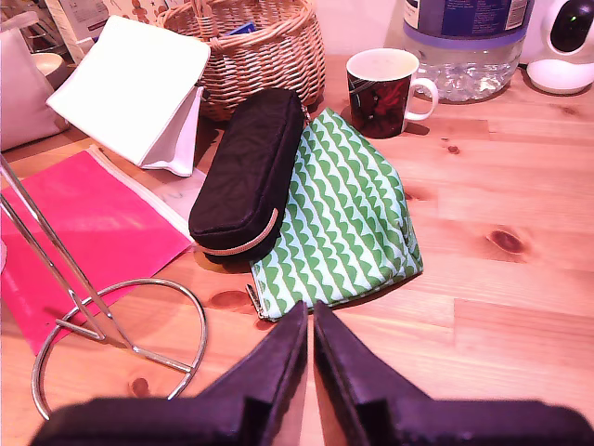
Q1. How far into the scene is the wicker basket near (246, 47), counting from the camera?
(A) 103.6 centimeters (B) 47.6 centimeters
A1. B

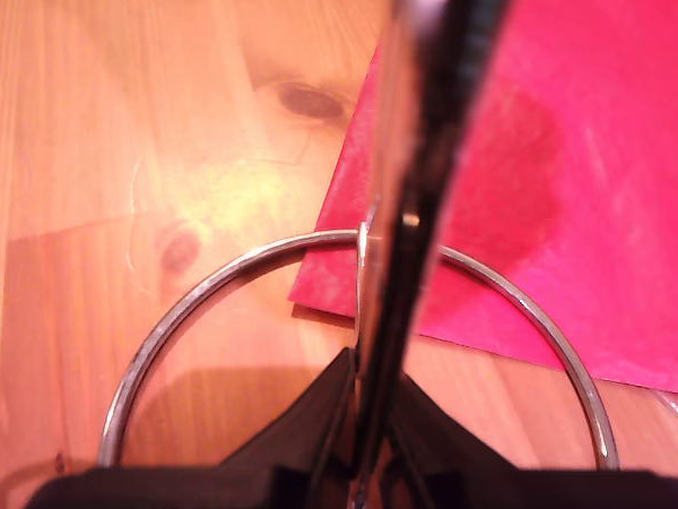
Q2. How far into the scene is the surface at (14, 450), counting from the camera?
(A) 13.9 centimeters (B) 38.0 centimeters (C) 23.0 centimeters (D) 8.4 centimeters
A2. A

